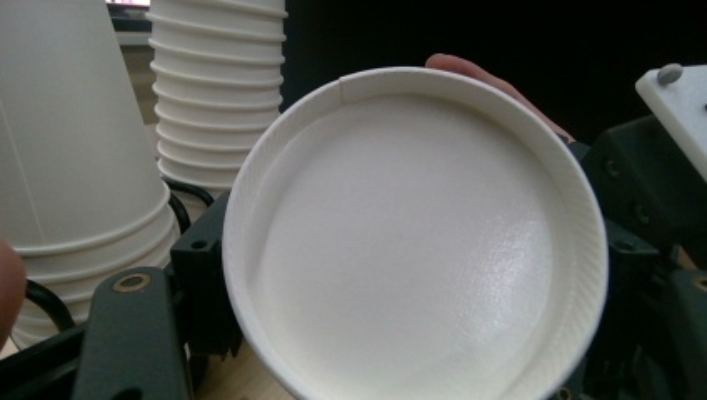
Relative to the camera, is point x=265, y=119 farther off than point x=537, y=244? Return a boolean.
True
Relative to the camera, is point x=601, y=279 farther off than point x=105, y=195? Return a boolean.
False
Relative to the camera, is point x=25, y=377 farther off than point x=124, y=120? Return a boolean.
False
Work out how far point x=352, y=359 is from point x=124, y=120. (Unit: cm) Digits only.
16.1
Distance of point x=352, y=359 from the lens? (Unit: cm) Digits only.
7.6
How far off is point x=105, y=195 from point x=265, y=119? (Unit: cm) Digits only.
11.1
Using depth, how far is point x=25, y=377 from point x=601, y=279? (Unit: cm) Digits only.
10.6
